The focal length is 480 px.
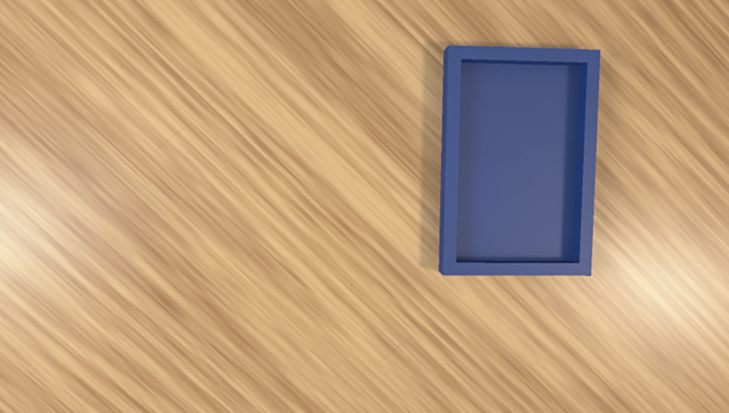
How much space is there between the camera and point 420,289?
0.245 metres

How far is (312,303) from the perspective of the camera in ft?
0.796

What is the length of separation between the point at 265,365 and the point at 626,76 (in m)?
0.233

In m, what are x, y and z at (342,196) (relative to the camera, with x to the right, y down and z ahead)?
(-0.011, -0.005, 0.240)

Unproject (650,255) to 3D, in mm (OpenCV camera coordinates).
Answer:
(148, 25, 251)

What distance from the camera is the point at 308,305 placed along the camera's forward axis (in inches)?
9.55

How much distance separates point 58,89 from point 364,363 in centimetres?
19.9

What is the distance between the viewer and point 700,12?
0.245m

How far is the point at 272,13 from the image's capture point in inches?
9.19

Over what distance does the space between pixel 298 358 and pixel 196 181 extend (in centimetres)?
10.2

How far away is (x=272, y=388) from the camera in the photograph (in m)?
0.244

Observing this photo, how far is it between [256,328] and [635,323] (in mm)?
196

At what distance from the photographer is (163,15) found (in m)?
0.231

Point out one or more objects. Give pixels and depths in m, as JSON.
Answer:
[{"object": "tray", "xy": [517, 161], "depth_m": 0.241}]

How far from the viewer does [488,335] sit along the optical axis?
249 millimetres
